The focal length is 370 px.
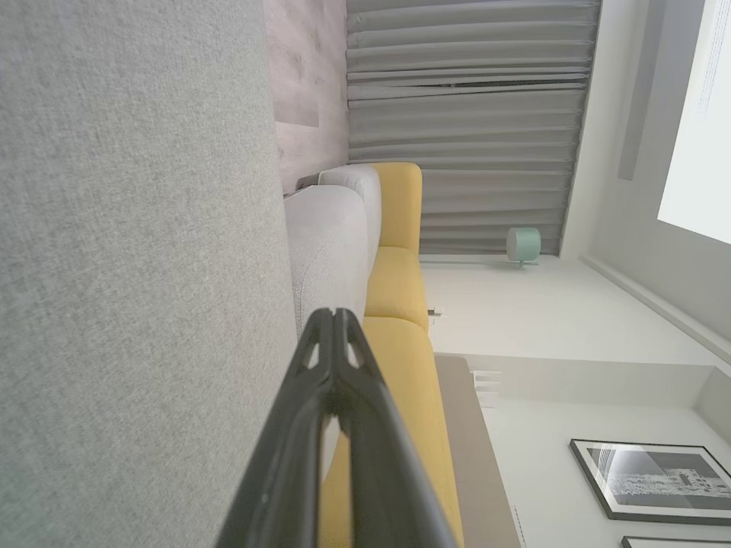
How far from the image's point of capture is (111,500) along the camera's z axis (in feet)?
0.434

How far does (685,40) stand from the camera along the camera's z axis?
2655mm

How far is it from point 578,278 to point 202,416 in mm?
3543

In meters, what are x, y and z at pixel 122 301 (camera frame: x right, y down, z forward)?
(-0.097, 0.011, 0.139)

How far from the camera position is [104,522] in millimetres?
129

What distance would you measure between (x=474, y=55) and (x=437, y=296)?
2083 mm

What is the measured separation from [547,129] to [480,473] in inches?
123.01

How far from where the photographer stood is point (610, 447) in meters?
1.789

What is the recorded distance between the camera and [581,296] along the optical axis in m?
2.876

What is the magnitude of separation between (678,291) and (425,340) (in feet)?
6.699

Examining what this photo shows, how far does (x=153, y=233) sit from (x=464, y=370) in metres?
1.967

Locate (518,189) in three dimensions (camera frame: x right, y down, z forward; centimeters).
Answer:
(141.2, -77.8, 362.6)

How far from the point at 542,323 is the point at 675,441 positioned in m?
0.872

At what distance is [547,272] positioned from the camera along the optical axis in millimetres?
3373

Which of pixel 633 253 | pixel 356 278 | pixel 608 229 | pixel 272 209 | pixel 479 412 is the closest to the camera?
pixel 272 209

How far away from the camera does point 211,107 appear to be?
0.696 ft

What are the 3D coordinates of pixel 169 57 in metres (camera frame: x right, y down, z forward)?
(-0.093, -0.104, 0.171)

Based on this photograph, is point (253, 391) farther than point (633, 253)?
No

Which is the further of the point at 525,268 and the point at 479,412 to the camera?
the point at 525,268

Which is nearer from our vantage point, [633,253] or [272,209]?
[272,209]

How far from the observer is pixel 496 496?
123.7 centimetres

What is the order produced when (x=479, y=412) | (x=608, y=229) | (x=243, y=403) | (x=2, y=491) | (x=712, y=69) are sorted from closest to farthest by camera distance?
1. (x=2, y=491)
2. (x=243, y=403)
3. (x=479, y=412)
4. (x=712, y=69)
5. (x=608, y=229)

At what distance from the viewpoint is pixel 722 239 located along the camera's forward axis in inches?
90.81
